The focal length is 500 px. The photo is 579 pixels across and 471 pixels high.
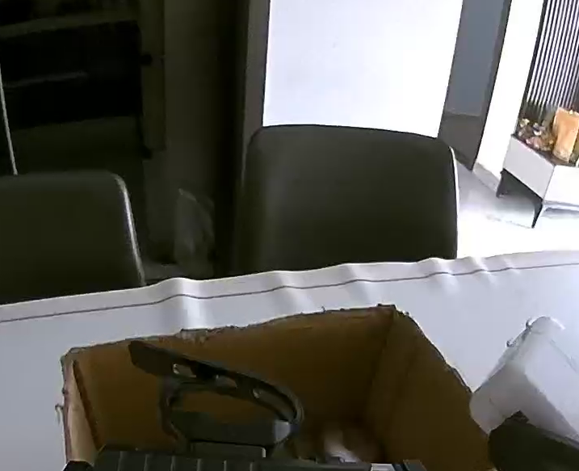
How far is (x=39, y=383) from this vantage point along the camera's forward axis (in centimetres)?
43.1

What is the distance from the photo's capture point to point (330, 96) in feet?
4.649

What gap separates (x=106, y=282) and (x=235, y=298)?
0.548 ft

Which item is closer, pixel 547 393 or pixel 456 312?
pixel 547 393

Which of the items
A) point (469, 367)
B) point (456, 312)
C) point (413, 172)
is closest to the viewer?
point (469, 367)

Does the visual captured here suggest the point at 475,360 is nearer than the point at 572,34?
Yes

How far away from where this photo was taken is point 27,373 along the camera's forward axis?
0.439m

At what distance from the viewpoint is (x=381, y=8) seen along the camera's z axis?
1.309 meters

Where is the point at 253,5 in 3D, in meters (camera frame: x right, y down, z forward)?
(-0.080, -0.610, 1.205)

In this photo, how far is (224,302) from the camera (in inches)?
22.26

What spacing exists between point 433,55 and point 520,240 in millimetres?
1339

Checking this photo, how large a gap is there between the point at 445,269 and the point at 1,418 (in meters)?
0.581

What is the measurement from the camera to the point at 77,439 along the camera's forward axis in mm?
244

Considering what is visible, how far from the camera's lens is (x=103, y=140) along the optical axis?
2.108 metres

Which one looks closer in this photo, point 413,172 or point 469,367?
point 469,367

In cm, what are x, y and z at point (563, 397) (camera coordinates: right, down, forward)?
(8.5, 4.5, 13.0)

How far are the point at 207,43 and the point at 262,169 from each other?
2.770 ft

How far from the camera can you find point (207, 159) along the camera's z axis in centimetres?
163.5

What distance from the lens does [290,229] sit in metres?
0.795

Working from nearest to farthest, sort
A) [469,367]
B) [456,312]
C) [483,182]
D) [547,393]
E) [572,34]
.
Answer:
[547,393], [469,367], [456,312], [572,34], [483,182]

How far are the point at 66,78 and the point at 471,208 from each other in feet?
6.825

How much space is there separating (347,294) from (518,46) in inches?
101.17

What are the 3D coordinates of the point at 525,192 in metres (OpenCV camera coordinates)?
(1.352, -0.299, 2.643)
